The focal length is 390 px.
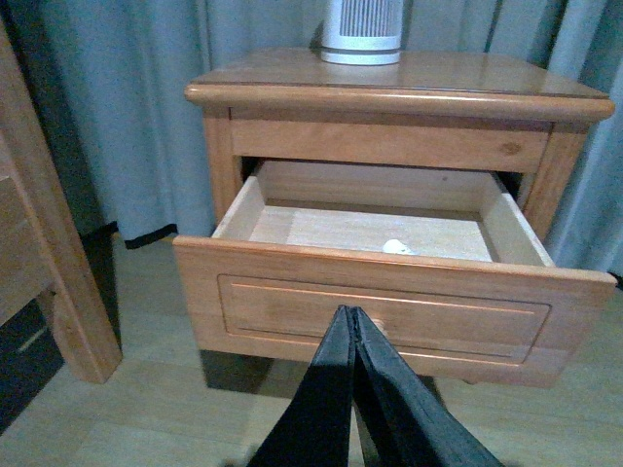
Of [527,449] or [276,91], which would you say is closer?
[276,91]

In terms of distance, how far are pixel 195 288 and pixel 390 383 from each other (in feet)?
0.981

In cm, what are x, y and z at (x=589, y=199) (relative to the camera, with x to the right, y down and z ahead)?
(57.0, -8.0, 78.8)

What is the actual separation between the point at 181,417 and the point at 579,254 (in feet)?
2.888

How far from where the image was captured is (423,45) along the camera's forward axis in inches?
28.07

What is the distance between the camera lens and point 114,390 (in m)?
0.652

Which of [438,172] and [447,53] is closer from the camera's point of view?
[438,172]

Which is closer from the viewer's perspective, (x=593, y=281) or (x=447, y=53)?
(x=593, y=281)

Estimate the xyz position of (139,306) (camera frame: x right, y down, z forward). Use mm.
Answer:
(-365, 145, 824)

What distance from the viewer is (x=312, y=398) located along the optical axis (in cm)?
6.7

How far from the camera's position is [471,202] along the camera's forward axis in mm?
540

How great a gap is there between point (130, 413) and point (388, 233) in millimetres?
497

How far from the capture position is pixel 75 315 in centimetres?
57.6

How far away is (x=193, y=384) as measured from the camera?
666 millimetres

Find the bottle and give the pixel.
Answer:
[396,248]

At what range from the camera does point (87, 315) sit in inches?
23.57

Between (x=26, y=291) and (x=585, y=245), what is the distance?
1.034 metres

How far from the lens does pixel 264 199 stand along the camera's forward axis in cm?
56.7

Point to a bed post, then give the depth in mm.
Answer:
(49,244), 508 mm
